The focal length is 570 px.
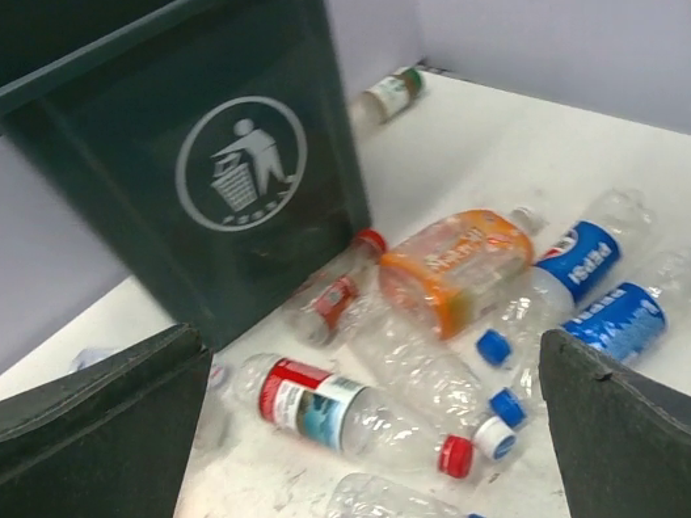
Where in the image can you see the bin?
[164,123]

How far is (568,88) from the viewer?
33.03 inches

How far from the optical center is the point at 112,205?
472 mm

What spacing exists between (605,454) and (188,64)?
431 millimetres

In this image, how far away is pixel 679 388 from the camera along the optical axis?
466mm

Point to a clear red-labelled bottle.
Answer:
(328, 404)

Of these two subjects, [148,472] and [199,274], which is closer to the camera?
[148,472]

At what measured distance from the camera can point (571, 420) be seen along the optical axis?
4.62 inches

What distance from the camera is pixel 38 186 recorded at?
66.8 centimetres

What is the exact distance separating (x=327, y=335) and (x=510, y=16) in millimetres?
572

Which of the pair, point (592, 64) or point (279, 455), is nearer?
point (279, 455)

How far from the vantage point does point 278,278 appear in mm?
636

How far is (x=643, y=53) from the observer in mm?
721

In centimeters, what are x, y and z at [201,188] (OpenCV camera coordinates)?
(-12.5, -6.2, 51.1)

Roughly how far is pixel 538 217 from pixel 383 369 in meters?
0.252

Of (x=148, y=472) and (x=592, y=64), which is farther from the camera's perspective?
(x=592, y=64)

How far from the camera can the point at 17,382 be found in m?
0.696

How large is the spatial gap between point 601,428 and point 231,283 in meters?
0.521

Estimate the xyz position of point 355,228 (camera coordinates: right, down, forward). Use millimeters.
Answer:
(14, -36, 684)
